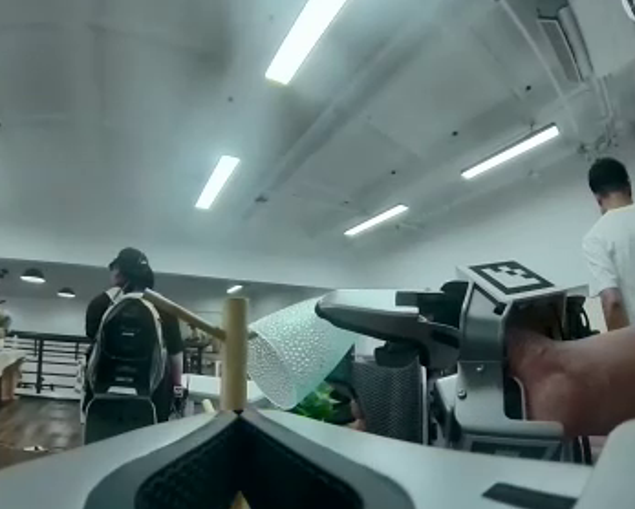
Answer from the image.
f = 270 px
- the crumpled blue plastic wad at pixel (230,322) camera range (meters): no crumpled blue plastic wad visible
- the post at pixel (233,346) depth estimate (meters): 0.2
